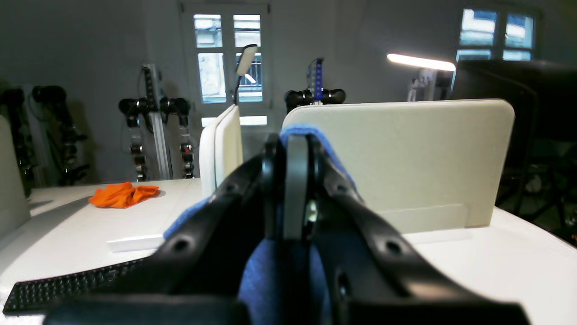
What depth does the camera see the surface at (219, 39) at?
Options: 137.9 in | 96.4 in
96.4 in
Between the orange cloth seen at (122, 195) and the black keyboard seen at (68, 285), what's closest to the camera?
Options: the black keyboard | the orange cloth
the black keyboard
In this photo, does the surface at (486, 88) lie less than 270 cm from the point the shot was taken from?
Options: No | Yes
Yes
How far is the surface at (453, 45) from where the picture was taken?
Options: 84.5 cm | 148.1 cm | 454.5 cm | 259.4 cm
259.4 cm
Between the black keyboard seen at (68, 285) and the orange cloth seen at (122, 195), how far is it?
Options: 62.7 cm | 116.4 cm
62.7 cm
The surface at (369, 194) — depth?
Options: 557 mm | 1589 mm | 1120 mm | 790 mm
790 mm
